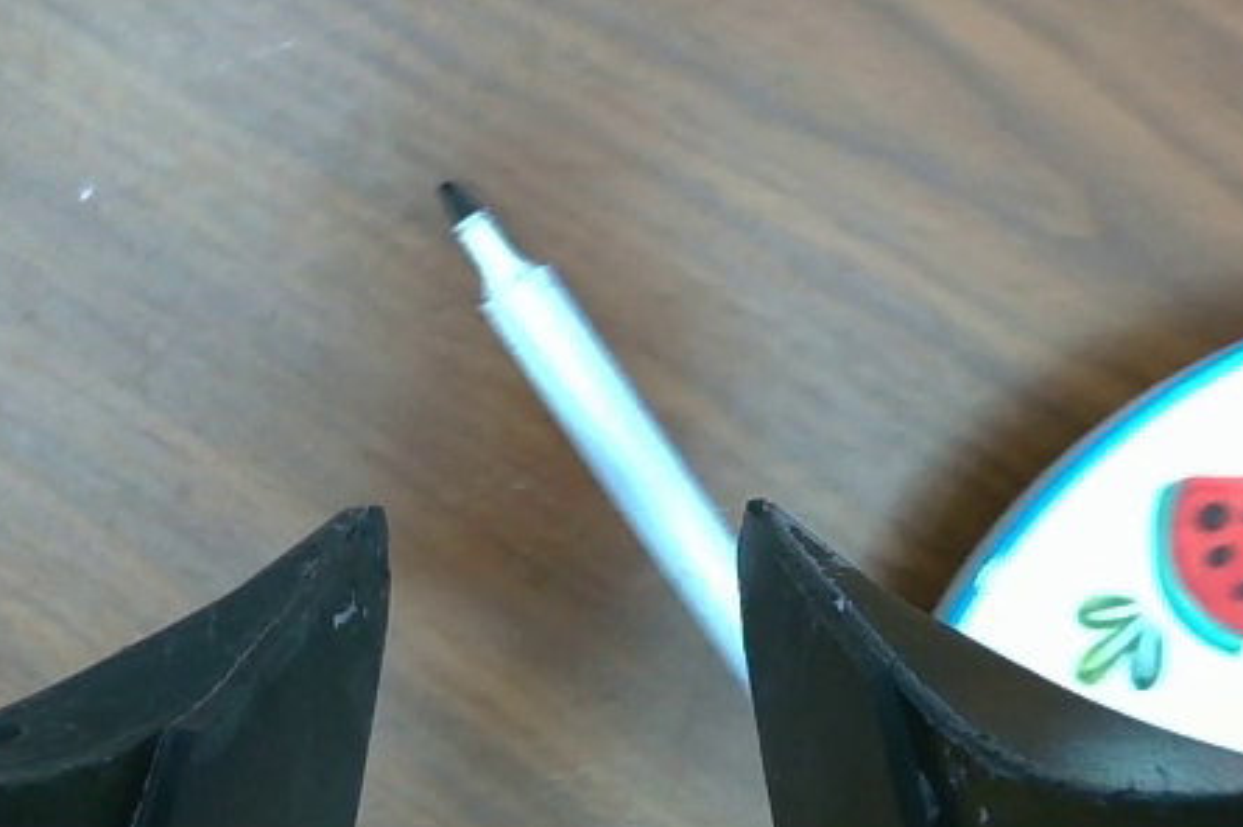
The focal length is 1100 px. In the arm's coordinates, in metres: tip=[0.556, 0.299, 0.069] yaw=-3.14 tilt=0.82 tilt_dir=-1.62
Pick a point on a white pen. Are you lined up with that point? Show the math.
White pen: at (582, 384)
Where the gripper would land if lowered straight down: (547, 480)
Error right in the picture ≈ 0.005 m
Error up in the picture ≈ 0.018 m
Picture right, in the arm's axes = (cos(yaw), sin(yaw)) = (cos(-3.14), sin(-3.14)) = (-1.000, -0.002)
Picture up, in the arm's axes = (-sin(yaw), cos(yaw)) = (0.002, -1.000)
Move = error right × picture right + error up × picture up = 0.005 × (-1.000, -0.002) + 0.018 × (0.002, -1.000) = (-0.005, -0.018) m
New position = tip + move = (0.556, 0.299) + (-0.005, -0.018) = (0.551, 0.281) m
Distance to move = √((-0.005)² + (-0.018)²) = 0.019 m
Lined up (within 0.02 m)? 0.019 < 0.02, so yes
